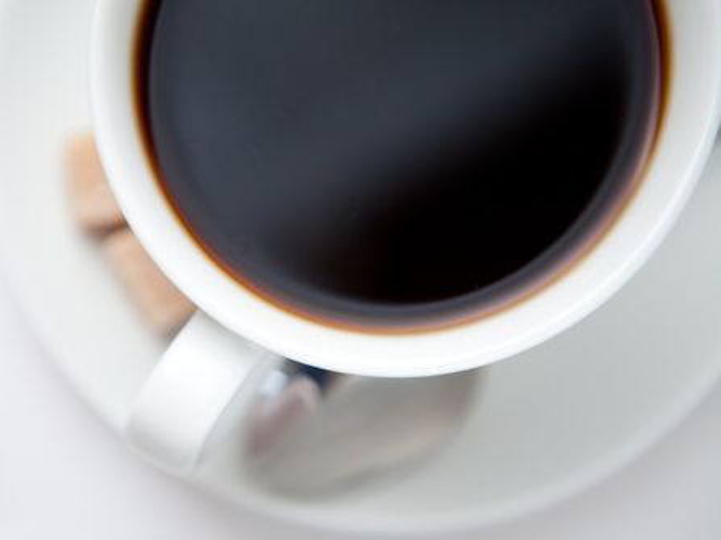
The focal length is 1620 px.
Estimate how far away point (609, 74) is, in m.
0.243
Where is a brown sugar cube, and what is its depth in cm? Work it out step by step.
Location: (147, 283)
Edge pixels: (111, 235), (179, 326)
Apparent span = sqrt((179 - 111)^2 + (326 - 235)^2) = 114 px
True span ≈ 1.7 cm
Distance from the camera = focal length * true span / apparent span = 1620 * 1.7 / 114 = 24.2 cm
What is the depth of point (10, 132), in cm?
24.7
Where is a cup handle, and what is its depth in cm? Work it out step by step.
Location: (189, 394)
Edge pixels: (150, 459), (228, 330)
Apparent span = sqrt((228 - 150)^2 + (459 - 330)^2) = 151 px
True span ≈ 1.9 cm
Distance from the camera = focal length * true span / apparent span = 1620 * 1.9 / 151 = 20.4 cm
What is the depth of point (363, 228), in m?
0.244
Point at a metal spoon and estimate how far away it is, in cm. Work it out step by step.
Location: (347, 426)
Edge pixels: (244, 444), (471, 404)
Apparent span = sqrt((471 - 244)^2 + (444 - 404)^2) = 230 px
True span ≈ 3.7 cm
Distance from the camera = focal length * true span / apparent span = 1620 * 3.7 / 230 = 26.1 cm
